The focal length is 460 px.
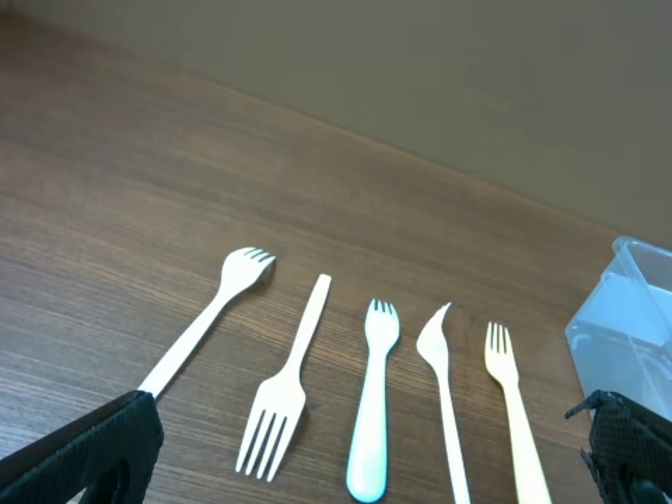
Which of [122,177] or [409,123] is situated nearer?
[122,177]

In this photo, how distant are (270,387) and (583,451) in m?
0.22

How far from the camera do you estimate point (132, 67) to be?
1.923ft

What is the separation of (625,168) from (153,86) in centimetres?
59.8

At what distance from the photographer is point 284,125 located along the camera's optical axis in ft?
1.88

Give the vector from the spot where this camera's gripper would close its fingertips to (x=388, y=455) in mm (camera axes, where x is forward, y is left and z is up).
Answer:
(167, -23, -85)

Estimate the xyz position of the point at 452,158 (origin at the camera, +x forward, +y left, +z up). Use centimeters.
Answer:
(60.5, -15.9, 12.6)

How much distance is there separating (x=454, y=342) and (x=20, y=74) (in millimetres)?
513

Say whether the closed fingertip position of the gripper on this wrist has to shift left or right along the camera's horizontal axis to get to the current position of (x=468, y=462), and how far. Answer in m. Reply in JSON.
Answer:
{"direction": "right", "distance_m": 0.073}

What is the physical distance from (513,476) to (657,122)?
47.8 cm

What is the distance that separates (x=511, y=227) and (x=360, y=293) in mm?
253

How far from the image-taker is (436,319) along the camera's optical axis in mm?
359

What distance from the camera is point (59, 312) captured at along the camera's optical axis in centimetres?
28.5

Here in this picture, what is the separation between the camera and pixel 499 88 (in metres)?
0.54

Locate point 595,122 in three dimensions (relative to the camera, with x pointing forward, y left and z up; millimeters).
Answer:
(534, -322, 161)

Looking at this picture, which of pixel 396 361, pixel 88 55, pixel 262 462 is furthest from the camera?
pixel 88 55

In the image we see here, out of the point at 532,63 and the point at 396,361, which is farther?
the point at 532,63

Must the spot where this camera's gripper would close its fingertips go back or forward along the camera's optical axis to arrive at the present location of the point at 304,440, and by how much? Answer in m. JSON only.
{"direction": "forward", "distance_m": 0.164}

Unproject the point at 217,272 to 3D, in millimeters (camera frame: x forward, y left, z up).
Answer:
(346, 86, -15)

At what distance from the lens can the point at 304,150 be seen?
536 millimetres

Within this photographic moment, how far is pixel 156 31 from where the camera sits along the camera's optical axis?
0.61 m

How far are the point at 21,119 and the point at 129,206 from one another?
0.514ft

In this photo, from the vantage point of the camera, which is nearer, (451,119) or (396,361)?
(396,361)

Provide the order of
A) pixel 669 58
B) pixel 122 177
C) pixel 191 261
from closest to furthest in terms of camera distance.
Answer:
pixel 191 261
pixel 122 177
pixel 669 58

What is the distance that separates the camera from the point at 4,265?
303 millimetres

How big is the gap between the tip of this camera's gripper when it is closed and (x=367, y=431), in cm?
18.8

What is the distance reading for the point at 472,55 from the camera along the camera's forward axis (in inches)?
20.81
